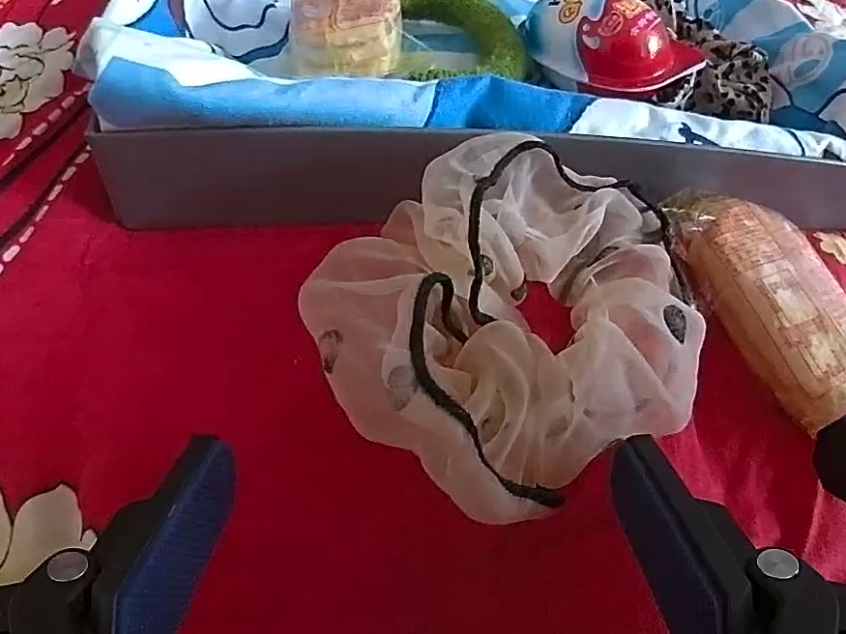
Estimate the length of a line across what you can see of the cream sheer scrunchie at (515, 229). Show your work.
Actual size ~ 6.9 cm
Edge pixels: (422, 185), (594, 456)
Size in the image = sqrt((594 - 422)**2 + (456 - 185)**2) = 321 px
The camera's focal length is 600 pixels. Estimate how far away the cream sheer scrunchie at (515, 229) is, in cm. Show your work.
Distance = focal length * actual size / size in the image = 600 * 6.9 / 321 = 12.9 cm
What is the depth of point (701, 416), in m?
0.151
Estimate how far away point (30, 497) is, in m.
0.117
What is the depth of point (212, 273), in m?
0.165
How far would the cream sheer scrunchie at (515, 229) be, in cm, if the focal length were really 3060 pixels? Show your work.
Distance = focal length * actual size / size in the image = 3060 * 6.9 / 321 = 65.8 cm
